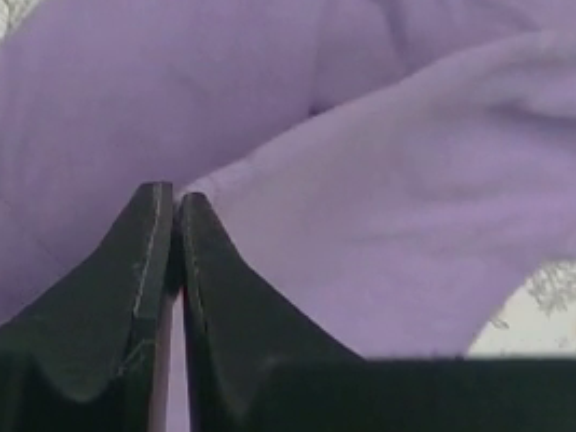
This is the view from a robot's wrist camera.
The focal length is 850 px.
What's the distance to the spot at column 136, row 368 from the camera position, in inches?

Depth: 3.0 inches.

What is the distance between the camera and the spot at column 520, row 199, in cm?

Approximately 36.6 centimeters.

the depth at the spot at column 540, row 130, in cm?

Its depth is about 36.5 centimeters.

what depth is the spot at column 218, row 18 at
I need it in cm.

I'd say 33.0 centimeters.

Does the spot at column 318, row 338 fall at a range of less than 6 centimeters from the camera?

No.

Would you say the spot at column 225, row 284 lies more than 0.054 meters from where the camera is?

Yes.

